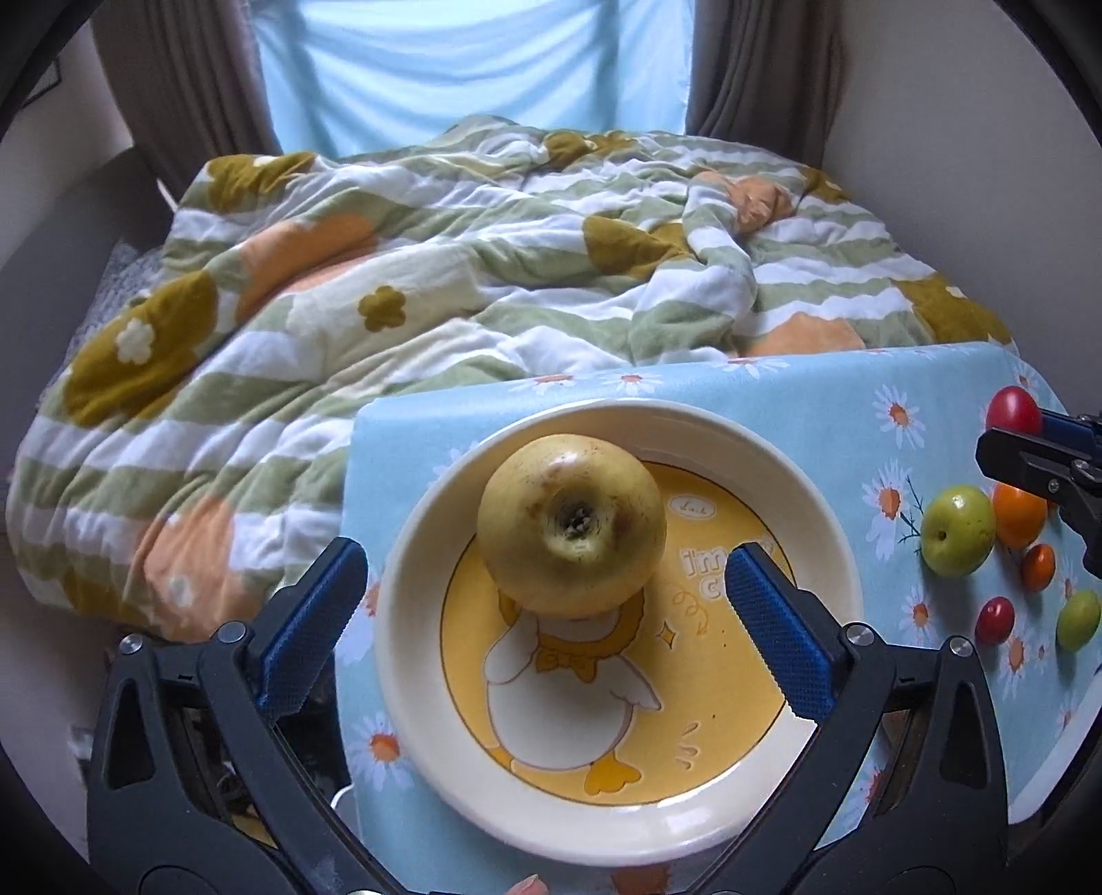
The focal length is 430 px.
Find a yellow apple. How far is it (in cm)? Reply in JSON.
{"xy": [572, 514], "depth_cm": 13.6}
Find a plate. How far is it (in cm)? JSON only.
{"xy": [633, 734], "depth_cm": 13.6}
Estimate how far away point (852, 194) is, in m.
0.89
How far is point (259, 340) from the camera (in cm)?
47.7
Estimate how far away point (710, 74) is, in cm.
87.4
